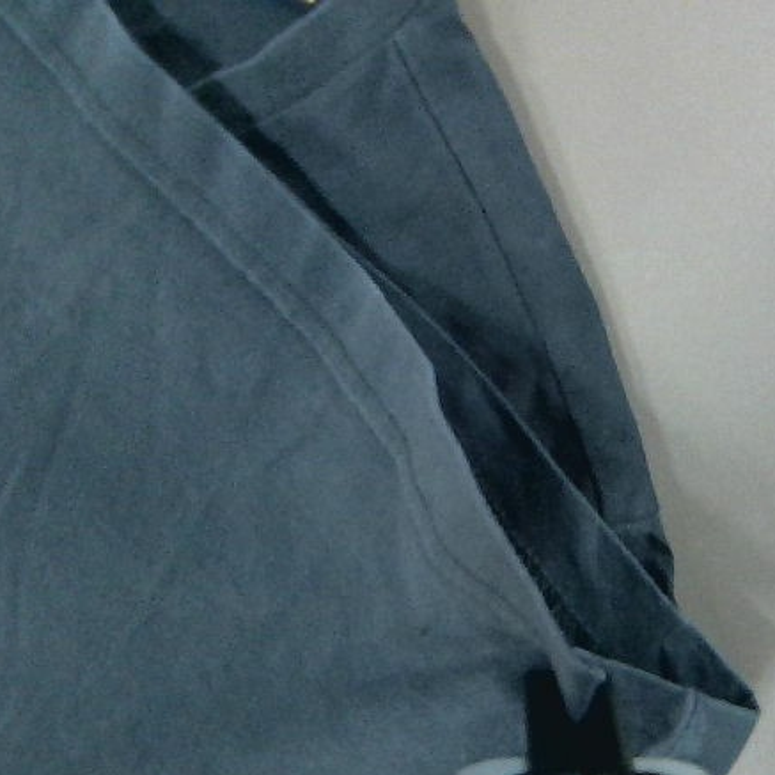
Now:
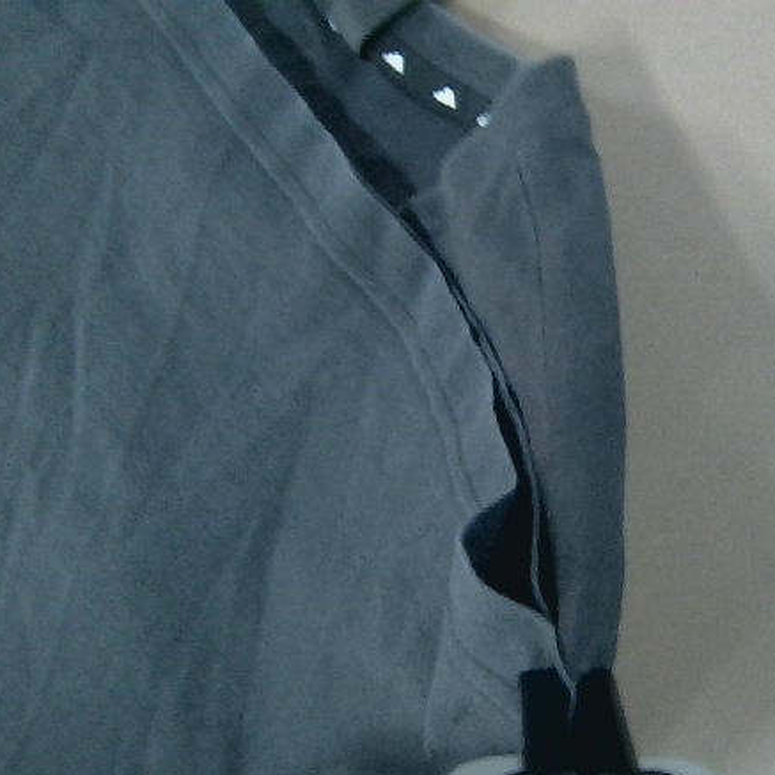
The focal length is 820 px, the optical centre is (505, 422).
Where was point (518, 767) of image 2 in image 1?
on the gripper
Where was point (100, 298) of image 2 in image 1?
out of view
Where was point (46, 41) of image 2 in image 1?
out of view
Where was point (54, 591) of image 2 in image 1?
out of view
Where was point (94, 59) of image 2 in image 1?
out of view
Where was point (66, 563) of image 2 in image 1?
out of view
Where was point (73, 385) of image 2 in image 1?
out of view
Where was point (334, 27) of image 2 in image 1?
out of view
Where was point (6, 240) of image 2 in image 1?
out of view
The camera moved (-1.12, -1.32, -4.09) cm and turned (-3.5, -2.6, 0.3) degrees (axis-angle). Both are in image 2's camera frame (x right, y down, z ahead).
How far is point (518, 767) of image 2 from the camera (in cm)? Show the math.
Match in image 1: it moves with the camera, so can't triangulate
Depth ≈ 11.9 cm
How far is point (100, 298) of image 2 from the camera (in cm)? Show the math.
Match in image 1: out of view, so can't triangulate
Depth ≈ 24.1 cm
